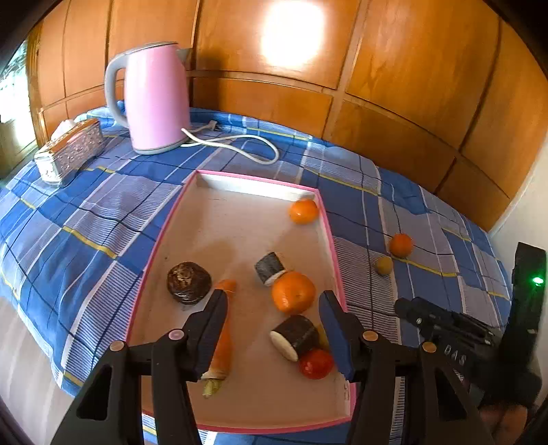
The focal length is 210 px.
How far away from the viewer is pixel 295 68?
1.223 feet

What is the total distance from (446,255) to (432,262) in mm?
52

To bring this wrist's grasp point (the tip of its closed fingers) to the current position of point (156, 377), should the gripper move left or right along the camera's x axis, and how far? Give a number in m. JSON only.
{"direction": "left", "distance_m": 0.038}

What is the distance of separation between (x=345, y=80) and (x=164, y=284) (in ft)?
1.755

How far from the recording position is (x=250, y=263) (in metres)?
0.234

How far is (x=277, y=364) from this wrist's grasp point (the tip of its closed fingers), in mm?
86

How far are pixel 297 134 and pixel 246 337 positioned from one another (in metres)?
0.478

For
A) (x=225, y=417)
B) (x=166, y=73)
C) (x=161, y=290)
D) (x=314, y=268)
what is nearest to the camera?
(x=225, y=417)

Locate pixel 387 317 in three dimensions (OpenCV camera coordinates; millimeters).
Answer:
(141, 96, 216)

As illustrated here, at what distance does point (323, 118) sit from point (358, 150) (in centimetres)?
12.3

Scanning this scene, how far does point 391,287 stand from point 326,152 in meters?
0.358

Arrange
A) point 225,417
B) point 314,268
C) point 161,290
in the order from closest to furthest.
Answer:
point 225,417 < point 161,290 < point 314,268

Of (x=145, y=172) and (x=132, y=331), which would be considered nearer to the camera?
(x=132, y=331)

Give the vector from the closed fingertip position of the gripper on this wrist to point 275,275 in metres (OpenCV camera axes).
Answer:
(0.003, 0.000, 0.066)

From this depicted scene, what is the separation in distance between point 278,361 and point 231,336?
0.162 feet

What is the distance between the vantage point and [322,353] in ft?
0.512

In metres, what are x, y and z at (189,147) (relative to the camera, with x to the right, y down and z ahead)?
(-0.178, -0.198, 0.401)

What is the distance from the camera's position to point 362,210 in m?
0.355

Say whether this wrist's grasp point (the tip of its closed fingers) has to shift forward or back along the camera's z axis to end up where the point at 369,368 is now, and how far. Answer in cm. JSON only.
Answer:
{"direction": "back", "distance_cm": 7.3}

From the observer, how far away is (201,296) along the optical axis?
180 mm

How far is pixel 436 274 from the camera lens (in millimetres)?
285

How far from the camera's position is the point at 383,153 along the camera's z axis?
1.547 feet

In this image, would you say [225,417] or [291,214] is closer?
[225,417]

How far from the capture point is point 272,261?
20.2cm

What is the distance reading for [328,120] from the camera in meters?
0.458

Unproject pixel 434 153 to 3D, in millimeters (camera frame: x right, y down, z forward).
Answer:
(448, -235, 419)

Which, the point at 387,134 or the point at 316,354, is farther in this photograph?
the point at 387,134
